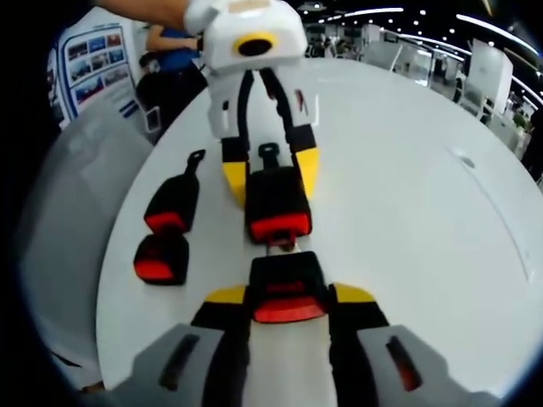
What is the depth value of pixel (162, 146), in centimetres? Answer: That's 33.4 cm.
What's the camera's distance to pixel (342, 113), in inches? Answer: Estimated at 12.4 in.
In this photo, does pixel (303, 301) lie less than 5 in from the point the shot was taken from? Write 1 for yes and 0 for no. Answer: 1
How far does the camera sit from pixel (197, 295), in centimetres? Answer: Roughly 13.2 cm.
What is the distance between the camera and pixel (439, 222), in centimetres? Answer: The depth is 13.7 cm.
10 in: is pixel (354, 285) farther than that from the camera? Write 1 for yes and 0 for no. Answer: 0
